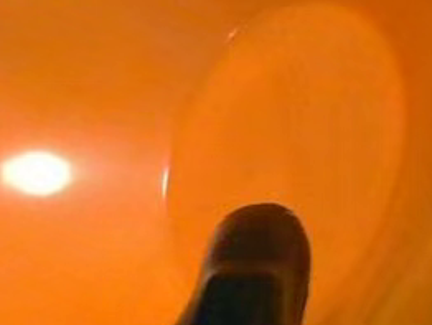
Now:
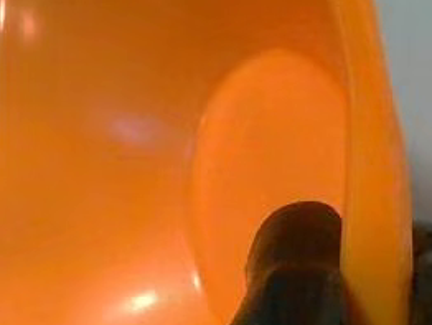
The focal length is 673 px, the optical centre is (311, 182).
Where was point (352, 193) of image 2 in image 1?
moved
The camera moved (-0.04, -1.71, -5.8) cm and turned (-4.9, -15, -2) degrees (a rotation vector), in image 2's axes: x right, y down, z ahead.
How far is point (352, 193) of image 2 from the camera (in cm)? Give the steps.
In image 1: it moved, so can't triangulate
Depth by eye ≈ 7.5 cm
